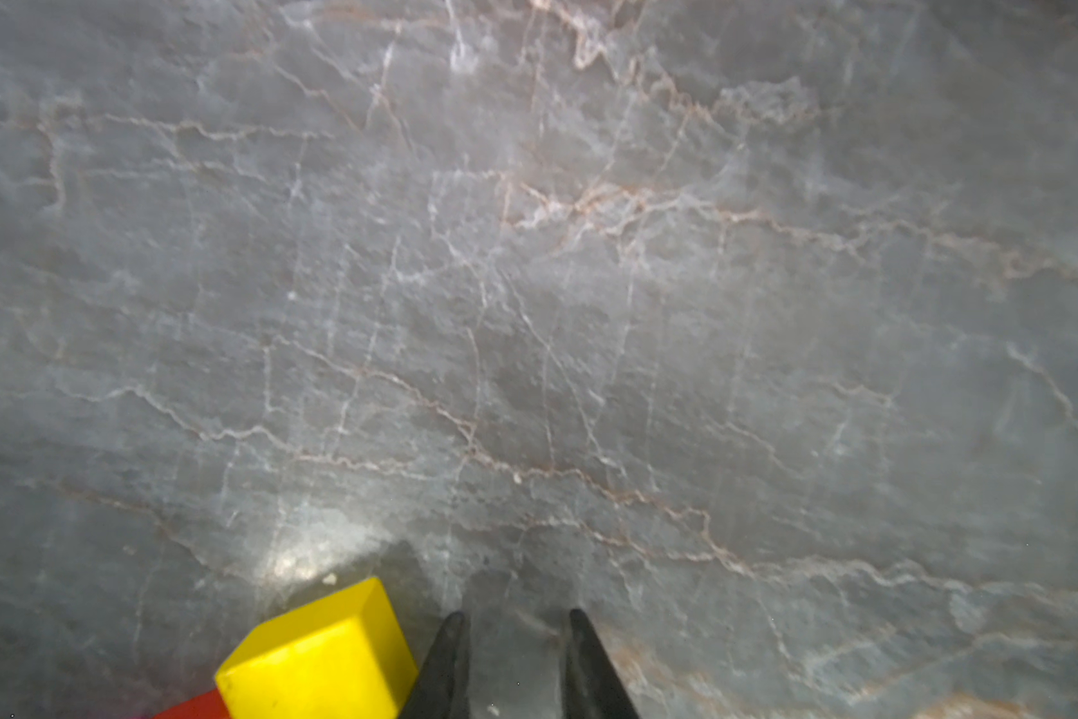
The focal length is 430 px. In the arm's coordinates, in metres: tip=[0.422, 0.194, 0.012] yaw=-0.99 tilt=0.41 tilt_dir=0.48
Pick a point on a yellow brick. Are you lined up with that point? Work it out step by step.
Yellow brick: at (317, 680)
Going straight down, the gripper lands at: (519, 624)
Gap right in the picture ≈ -0.038 m
Gap up in the picture ≈ -0.001 m
Picture right, in the arm's axes = (cos(yaw), sin(yaw)) = (cos(-0.99), sin(-0.99)) = (0.549, -0.836)
Picture up, in the arm's axes = (-sin(yaw), cos(yaw)) = (0.836, 0.549)
Move = gap right * picture right + gap up * picture up = -0.038 * (0.549, -0.836) + (-0.001) * (0.836, 0.549) = (-0.022, 0.031) m
Target = tip + move = (0.422, 0.194) + (-0.022, 0.031) = (0.400, 0.225) m
Distance to move = sqrt((-0.022)^2 + 0.031^2) = 0.038 m
Lined up (within 0.02 m)? 0.038 >= 0.02, so no
